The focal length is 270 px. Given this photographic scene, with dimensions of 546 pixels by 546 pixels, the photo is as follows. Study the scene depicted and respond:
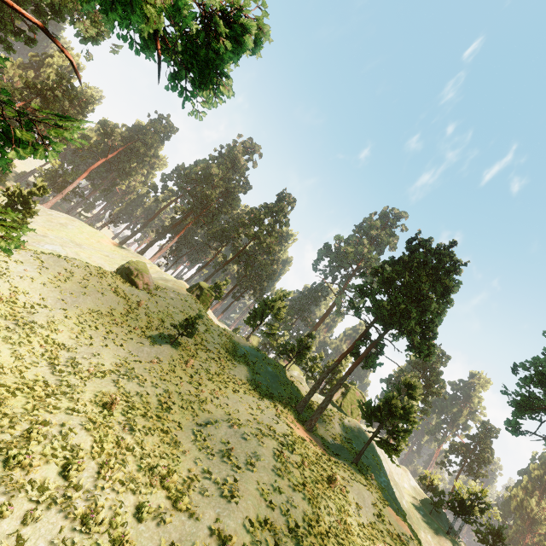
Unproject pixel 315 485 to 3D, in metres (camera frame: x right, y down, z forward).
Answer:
(2.40, 12.03, 15.49)

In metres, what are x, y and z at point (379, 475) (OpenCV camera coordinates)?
(11.23, 21.42, 28.86)

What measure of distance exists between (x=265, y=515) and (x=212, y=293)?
32.9m

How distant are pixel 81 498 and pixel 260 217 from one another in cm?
5169

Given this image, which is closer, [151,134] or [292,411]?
[292,411]

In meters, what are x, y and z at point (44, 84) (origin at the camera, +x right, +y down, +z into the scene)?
(-33.65, -27.73, 40.25)

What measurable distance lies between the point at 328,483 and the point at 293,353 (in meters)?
18.4

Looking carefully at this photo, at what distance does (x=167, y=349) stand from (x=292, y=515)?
14380 millimetres

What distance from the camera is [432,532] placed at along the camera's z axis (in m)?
31.6

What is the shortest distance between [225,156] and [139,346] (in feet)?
187

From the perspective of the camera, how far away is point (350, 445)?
2998cm

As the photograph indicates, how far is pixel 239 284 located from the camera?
6538 cm

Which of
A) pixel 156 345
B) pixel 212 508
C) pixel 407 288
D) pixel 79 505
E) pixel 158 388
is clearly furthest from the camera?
pixel 407 288

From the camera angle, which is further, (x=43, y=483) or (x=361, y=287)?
(x=361, y=287)

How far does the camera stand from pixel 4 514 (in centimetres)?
779

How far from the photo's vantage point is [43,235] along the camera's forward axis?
41.6 m

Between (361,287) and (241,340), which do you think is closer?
(361,287)

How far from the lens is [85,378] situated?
51.4 ft

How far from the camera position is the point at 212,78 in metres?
5.49

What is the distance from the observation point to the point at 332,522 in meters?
14.1

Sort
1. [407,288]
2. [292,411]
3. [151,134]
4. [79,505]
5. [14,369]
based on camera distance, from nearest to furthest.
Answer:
[79,505], [14,369], [292,411], [407,288], [151,134]

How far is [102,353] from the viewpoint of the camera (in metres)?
18.6

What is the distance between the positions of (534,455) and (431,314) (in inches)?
3479
